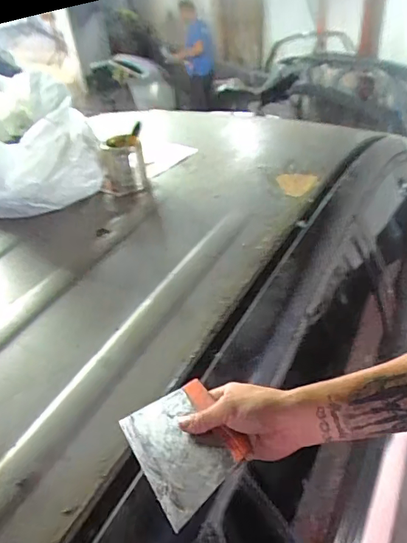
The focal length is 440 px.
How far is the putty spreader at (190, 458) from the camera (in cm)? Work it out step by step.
Edge pixels: (121, 419), (181, 529)
True size ≈ 13.1 cm
Size in the image = √((181 − 121)² + (529 − 419)²) = 125 px
Depth = focal length × true size ÷ size in the image = 440 × 13.1 ÷ 125 = 46.1 cm
